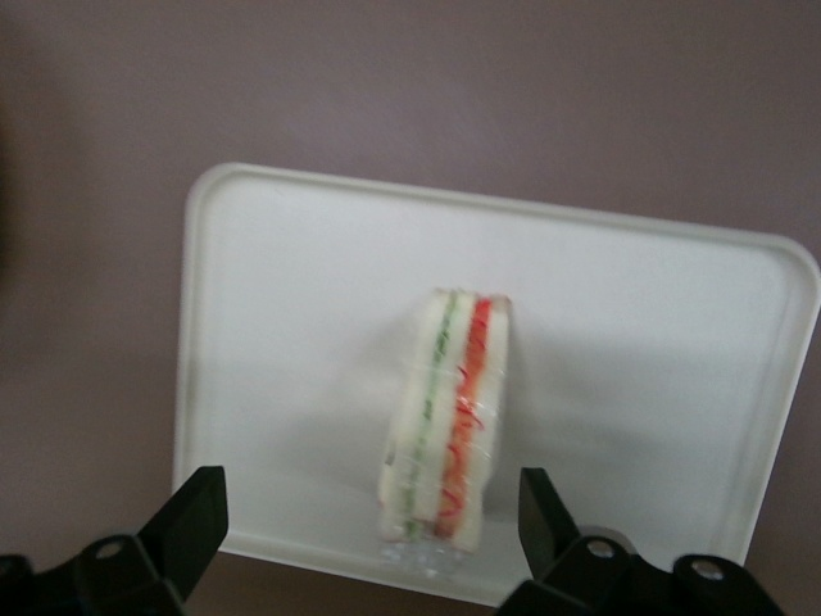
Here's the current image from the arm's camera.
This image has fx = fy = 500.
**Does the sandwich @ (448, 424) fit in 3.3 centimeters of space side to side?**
no

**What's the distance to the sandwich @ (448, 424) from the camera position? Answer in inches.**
10.1 inches

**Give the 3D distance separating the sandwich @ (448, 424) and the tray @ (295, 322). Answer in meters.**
0.129 meters

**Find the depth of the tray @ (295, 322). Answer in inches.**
12.9 inches

